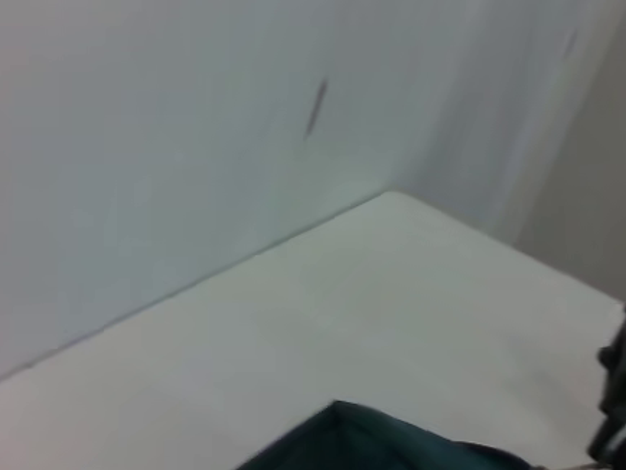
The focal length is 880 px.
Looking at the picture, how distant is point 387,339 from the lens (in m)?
0.659

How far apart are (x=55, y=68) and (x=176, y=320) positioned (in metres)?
0.233

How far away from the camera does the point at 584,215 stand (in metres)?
1.653

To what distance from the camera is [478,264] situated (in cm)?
81.9

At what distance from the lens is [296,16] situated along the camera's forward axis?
571mm

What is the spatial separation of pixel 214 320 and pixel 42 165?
0.690ft

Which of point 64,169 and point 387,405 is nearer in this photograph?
point 64,169

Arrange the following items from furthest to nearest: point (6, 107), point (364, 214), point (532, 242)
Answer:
1. point (532, 242)
2. point (364, 214)
3. point (6, 107)

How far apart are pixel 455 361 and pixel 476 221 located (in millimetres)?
703

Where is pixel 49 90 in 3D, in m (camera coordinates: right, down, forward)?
(-0.123, -0.068, 0.408)

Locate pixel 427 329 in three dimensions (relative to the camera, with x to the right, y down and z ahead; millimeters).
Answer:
(89, 74, 690)

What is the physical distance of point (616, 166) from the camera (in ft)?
5.235

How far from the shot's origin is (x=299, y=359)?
601mm

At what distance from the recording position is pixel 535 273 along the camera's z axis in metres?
0.839

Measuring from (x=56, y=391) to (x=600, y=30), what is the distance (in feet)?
3.807

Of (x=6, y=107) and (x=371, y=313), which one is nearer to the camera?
(x=6, y=107)

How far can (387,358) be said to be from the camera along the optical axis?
637 mm

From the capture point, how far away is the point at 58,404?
0.489m

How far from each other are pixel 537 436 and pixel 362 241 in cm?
24.6

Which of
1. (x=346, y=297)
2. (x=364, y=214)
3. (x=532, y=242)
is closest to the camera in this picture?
(x=346, y=297)

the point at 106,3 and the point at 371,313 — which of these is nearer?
the point at 106,3

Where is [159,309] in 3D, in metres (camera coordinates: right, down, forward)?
(-0.105, 0.051, 0.597)

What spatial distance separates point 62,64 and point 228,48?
0.444ft
